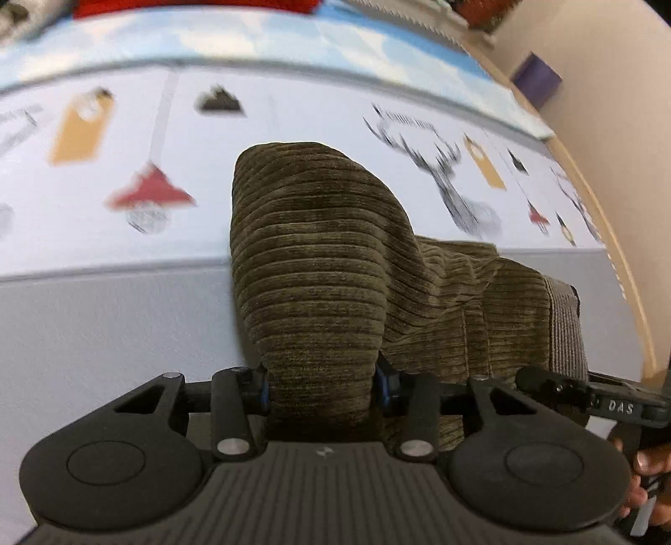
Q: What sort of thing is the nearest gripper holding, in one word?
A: Clothing
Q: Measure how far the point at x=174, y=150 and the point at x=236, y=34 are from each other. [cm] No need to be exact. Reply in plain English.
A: Looks like 33cm.
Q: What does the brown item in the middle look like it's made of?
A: It looks like it's made of ribbed fabric, such as corduroy.
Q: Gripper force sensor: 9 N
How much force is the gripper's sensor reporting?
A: The gripper's force sensor is reporting 9 N.
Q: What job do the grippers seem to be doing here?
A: They seem to be handling a brown garment over a bed, perhaps to fold it or lay it out.
